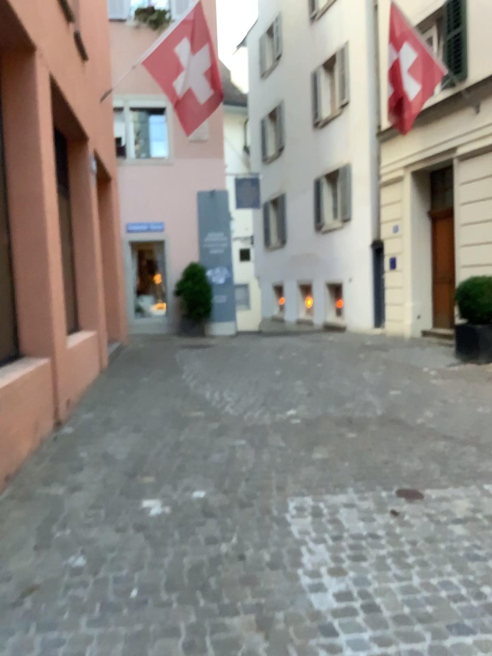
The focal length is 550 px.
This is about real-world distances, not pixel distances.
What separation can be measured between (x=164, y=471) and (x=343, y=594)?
1.68 m

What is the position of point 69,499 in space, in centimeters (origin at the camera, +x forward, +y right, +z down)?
(322, -103, 105)

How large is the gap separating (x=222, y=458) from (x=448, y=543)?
1676 mm

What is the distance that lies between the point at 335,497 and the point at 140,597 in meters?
1.51

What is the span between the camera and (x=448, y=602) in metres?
2.31

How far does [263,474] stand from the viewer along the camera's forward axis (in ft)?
12.2

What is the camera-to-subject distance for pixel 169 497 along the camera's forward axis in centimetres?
329

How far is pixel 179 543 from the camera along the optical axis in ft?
8.92

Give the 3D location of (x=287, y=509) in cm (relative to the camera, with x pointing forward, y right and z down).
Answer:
(317, 24, 109)

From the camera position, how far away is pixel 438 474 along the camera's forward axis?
3.86m

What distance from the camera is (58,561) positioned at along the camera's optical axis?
2.53m

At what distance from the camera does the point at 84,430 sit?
4.58 metres

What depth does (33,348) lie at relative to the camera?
14.6 feet

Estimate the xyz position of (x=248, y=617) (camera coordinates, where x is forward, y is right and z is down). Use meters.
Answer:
(2.15, 0.01, 1.16)

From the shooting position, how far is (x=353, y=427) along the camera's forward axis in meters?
4.89
